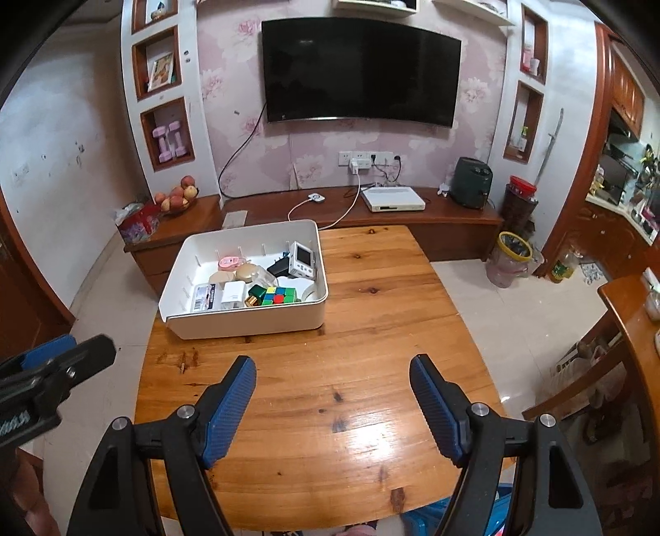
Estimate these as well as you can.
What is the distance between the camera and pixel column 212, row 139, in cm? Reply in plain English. Along the camera's viewing axis, pixel column 212, row 139 is 111.6 cm out.
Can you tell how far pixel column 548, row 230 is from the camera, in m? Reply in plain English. The camera sees pixel column 548, row 230 at a depth of 1.306 m.
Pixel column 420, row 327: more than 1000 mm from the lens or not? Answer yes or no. No
